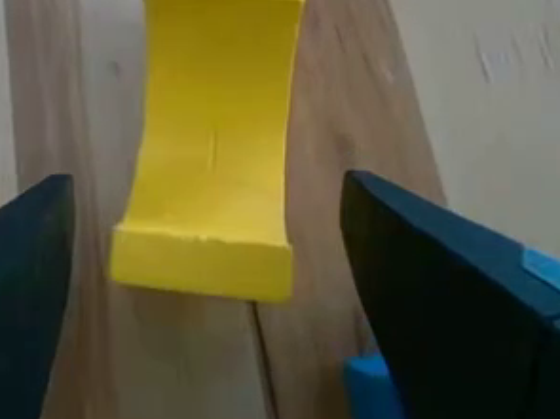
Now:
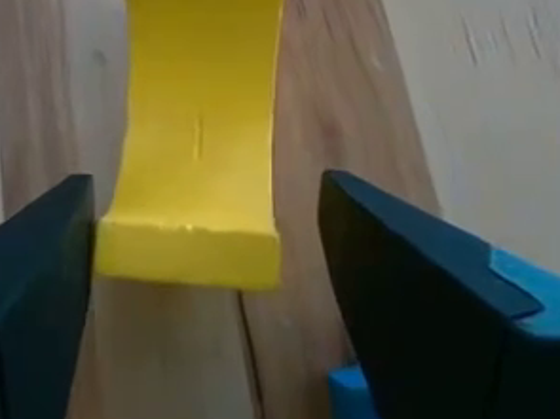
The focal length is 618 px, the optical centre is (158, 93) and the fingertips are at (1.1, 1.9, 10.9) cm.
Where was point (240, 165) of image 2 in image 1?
[253, 179]
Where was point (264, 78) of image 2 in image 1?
[280, 93]
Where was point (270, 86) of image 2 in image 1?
[285, 101]
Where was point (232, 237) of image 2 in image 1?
[246, 249]
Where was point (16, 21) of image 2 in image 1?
[32, 33]
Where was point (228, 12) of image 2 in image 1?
[244, 33]
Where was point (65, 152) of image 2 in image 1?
[81, 163]
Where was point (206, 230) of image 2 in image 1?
[220, 241]
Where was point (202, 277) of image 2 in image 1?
[216, 288]
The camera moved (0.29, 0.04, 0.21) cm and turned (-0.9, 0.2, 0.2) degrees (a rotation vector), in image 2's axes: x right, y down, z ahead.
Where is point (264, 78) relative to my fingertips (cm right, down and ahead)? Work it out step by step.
Match in image 1: (280, 93)
Lens distortion: small
With the camera's turn undone = (280, 93) rotated by (0.9, -0.2, -0.2) degrees = (278, 83)
Shift in x = 278 - 264 = 14 px
Pixels from centre = 278 - 158 = 120 px
Depth = (focal length * move right - pixels from centre * move ahead) / shift = (618 * 0.29 - 120 * 0.21) / 14 = (179.22 - 25.2) / 14 = 154.02 / 14 = 11.0 cm
Right of the camera = (x - centre x) * depth / focal length = (264 - 158) * 11.0 / 618 = 1.9 cm
Down from the camera = (y - centre y) * depth / focal length = (78 - 93) * 11.0 / 618 = -0.3 cm
Offset = (right, down, depth) - fingertips = (1.9, -0.3, 11.0) - (1.1, 1.9, 10.9) = (0.8, -2.2, 0.1) cm
Between the fingers? no
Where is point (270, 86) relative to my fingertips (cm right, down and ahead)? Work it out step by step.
Match in image 1: (285, 101)
Lens distortion: small
With the camera's turn undone = (285, 101) rotated by (0.9, -0.2, -0.2) degrees = (283, 91)
Shift in x = 283 - 270 = 13 px
Pixels from centre = 283 - 158 = 125 px
Depth = (focal length * move right - pixels from centre * move ahead) / shift = (618 * 0.29 - 125 * 0.21) / 13 = (179.22 - 26.25) / 13 = 152.97 / 13 = 11.8 cm
Right of the camera = (x - centre x) * depth / focal length = (270 - 158) * 11.8 / 618 = 2.1 cm
Down from the camera = (y - centre y) * depth / focal length = (86 - 93) * 11.8 / 618 = -0.1 cm
Offset = (right, down, depth) - fingertips = (2.1, -0.1, 11.8) - (1.1, 1.9, 10.9) = (1.0, -2.0, 0.9) cm
Between the fingers? no
